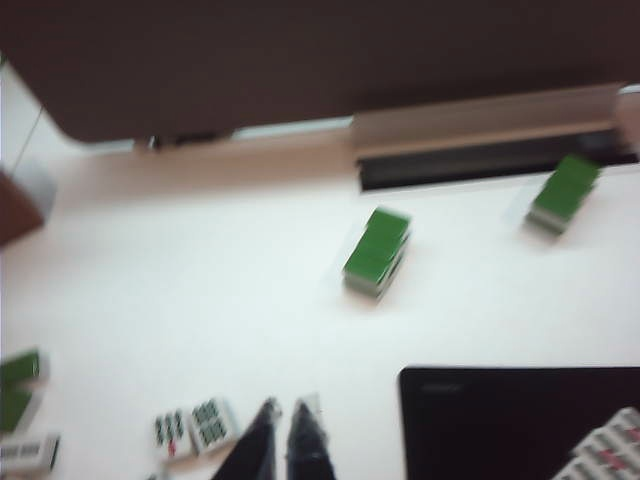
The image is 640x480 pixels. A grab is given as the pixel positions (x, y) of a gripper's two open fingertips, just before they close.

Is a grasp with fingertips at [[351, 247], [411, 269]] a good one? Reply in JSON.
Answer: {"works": true}

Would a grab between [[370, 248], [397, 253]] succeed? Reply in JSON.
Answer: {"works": false, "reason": "too_narrow"}

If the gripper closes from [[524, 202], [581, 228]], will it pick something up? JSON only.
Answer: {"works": true}

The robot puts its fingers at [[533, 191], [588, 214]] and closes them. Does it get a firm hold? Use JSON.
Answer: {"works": true}

